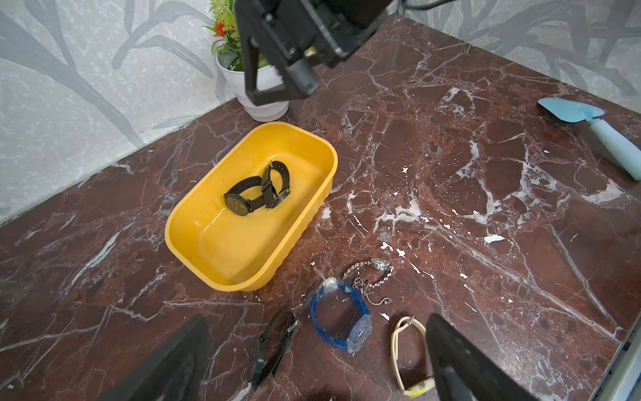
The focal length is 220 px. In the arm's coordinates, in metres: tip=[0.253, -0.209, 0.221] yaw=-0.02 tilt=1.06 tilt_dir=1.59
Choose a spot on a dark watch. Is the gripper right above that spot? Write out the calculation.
Dark watch: pixel (265, 365)
Going straight down, the gripper lands at: (332, 346)
Gap right in the image ≈ -0.079 m
Gap up in the image ≈ -0.017 m
Image right, in the arm's axes = (cos(yaw), sin(yaw)) = (cos(-0.02), sin(-0.02)) = (1.000, -0.020)
Image up, in the arm's axes = (-sin(yaw), cos(yaw)) = (0.020, 1.000)
Move = gap right * image right + gap up * image up = -0.079 * (1.000, -0.020) + (-0.017) * (0.020, 1.000) = (-0.079, -0.015) m
Goal = tip + move = (0.253, -0.209) + (-0.079, -0.015) = (0.174, -0.224) m
Distance to move = sqrt((-0.079)^2 + (-0.015)^2) = 0.080 m
Lined up (within 0.02 m)? 0.080 >= 0.02, so no
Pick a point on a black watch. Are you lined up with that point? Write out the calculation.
Black watch: pixel (272, 196)
Going straight down, the gripper lands at: (332, 346)
Gap right in the image ≈ -0.083 m
Gap up in the image ≈ 0.177 m
Image right, in the arm's axes = (cos(yaw), sin(yaw)) = (cos(-0.02), sin(-0.02)) = (1.000, -0.020)
Image up, in the arm's axes = (-sin(yaw), cos(yaw)) = (0.020, 1.000)
Move = gap right * image right + gap up * image up = -0.083 * (1.000, -0.020) + 0.177 * (0.020, 1.000) = (-0.079, 0.179) m
Goal = tip + move = (0.253, -0.209) + (-0.079, 0.179) = (0.174, -0.030) m
Distance to move = sqrt((-0.079)^2 + 0.179^2) = 0.196 m
Lined up (within 0.02 m)? 0.196 >= 0.02, so no
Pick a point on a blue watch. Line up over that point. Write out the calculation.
Blue watch: pixel (332, 284)
Going straight down, the gripper lands at: (332, 346)
Gap right in the image ≈ 0.003 m
Gap up in the image ≈ 0.064 m
Image right, in the arm's axes = (cos(yaw), sin(yaw)) = (cos(-0.02), sin(-0.02)) = (1.000, -0.020)
Image up, in the arm's axes = (-sin(yaw), cos(yaw)) = (0.020, 1.000)
Move = gap right * image right + gap up * image up = 0.003 * (1.000, -0.020) + 0.064 * (0.020, 1.000) = (0.004, 0.064) m
Goal = tip + move = (0.253, -0.209) + (0.004, 0.064) = (0.257, -0.145) m
Distance to move = sqrt(0.004^2 + 0.064^2) = 0.064 m
Lined up before moving (within 0.02 m)? 0.064 >= 0.02, so no
